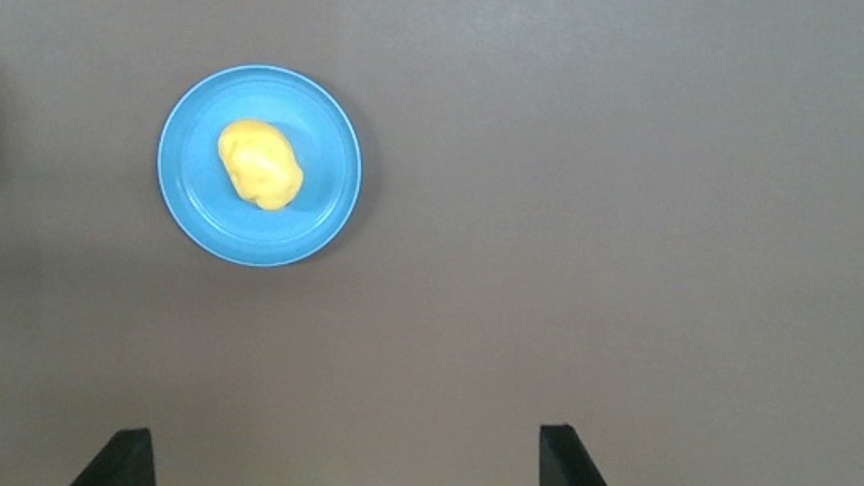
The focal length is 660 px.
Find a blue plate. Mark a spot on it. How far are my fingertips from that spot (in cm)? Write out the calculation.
Where the fingertips would meet: pixel (347, 437), depth: about 16.4 cm
Blue plate: pixel (238, 231), depth: about 66.3 cm
Forward = object depth - fingertip depth = 66.3 - 16.4 = 49.9 cm
Right of the fingertips: about -14.3 cm
Down from the fingertips: about -2.7 cm
Straight-line distance = sqrt(forward^2 + right^2 + down^2) = sqrt(49.9^2 + (-14.3)^2 + (-2.7)^2) = 52.0 cm
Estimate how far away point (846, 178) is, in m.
0.667
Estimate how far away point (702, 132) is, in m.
0.658
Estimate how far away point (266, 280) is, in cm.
68.6
